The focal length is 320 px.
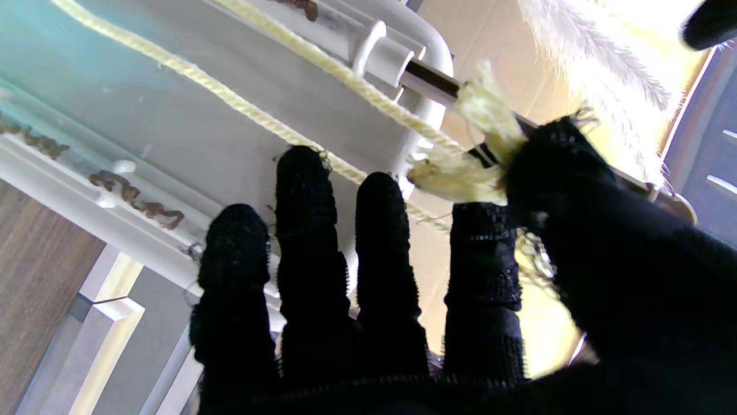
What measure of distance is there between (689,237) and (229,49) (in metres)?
0.18

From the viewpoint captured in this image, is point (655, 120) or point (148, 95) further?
point (655, 120)

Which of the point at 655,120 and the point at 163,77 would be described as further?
the point at 655,120

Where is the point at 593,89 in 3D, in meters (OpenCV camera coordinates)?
(0.278, -0.151, 0.381)

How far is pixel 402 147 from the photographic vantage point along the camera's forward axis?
0.15 meters

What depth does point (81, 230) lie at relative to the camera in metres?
0.36

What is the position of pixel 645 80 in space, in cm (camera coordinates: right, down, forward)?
(34.4, -16.2, 38.0)

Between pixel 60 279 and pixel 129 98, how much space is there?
0.35 metres

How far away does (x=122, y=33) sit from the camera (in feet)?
0.50

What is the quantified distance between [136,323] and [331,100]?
0.41 metres

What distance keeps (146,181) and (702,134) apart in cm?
58.7

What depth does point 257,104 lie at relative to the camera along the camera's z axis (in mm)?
155

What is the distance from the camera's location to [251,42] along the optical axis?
152mm

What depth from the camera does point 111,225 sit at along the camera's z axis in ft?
0.52

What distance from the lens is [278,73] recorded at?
0.15 m

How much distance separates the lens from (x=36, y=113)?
0.15 m

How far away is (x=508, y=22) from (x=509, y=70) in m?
0.06

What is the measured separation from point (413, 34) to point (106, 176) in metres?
0.16

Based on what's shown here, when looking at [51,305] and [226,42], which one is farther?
[51,305]

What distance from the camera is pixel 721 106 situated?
0.39 metres

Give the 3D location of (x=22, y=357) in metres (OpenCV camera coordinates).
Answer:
(-0.412, 0.173, 0.367)
